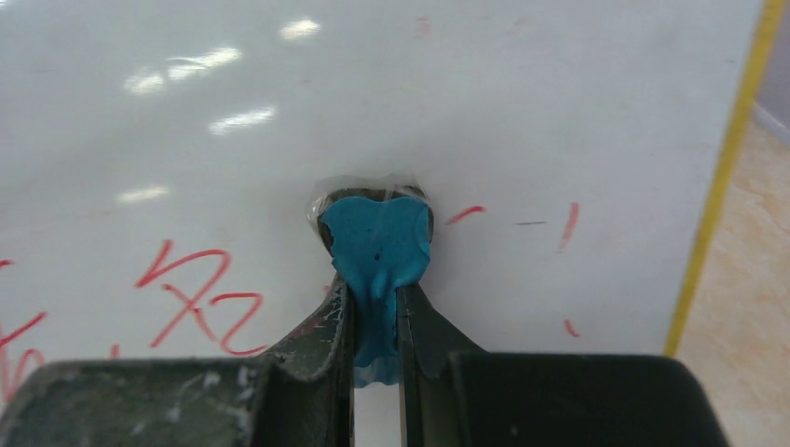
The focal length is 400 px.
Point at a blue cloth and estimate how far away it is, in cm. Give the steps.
Pixel: (379, 250)
Endpoints: (374, 201), (381, 381)
Apparent span = √((381 - 374)² + (381 - 201)²) = 180 px
Physical span ≈ 5.5 cm
Distance = focal length × physical span / apparent span = 400 × 5.5 / 180 = 12.2 cm
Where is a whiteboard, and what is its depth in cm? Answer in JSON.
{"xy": [187, 106], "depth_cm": 12.4}
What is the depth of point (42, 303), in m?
0.145
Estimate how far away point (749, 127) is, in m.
0.376
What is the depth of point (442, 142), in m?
0.131
